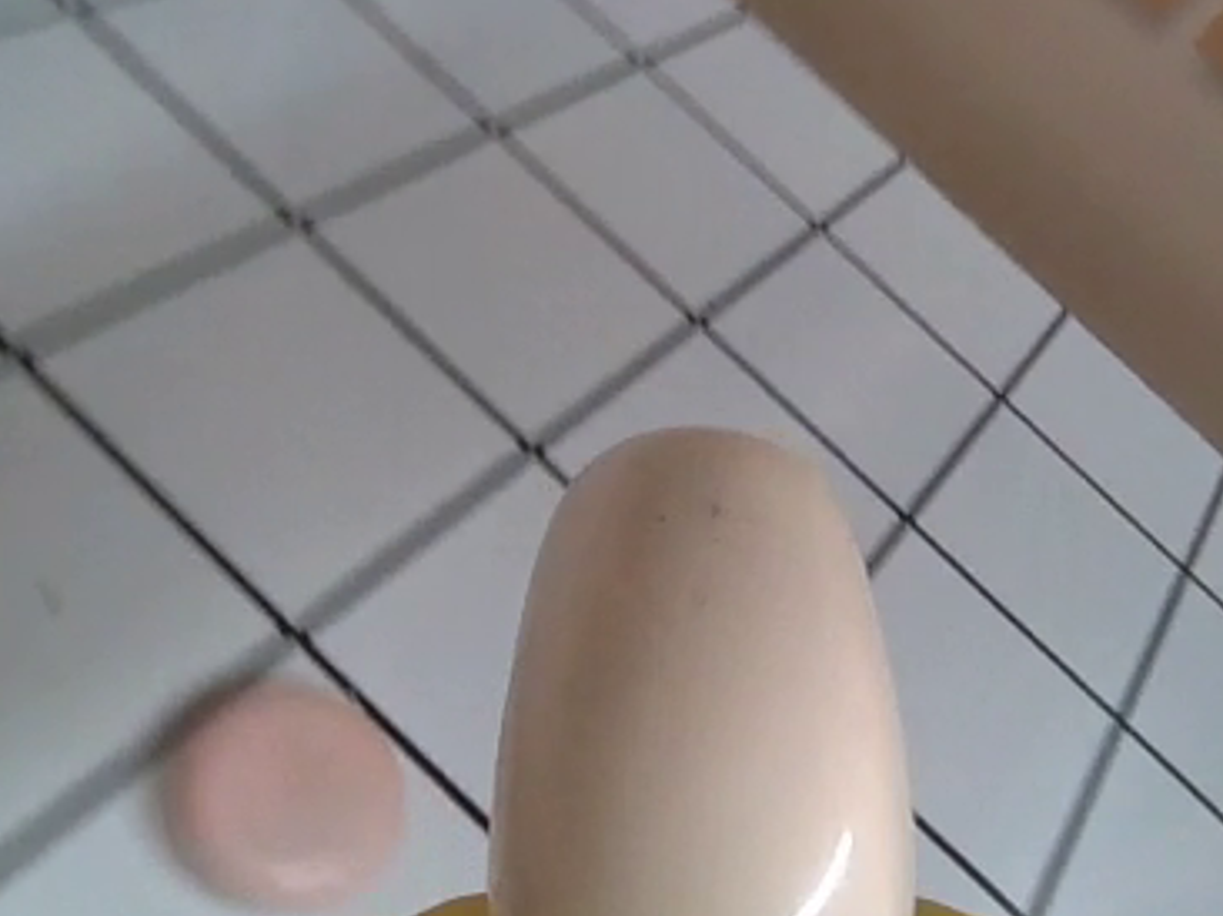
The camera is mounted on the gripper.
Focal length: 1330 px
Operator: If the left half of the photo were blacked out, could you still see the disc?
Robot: no
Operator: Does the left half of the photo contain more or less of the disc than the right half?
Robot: more
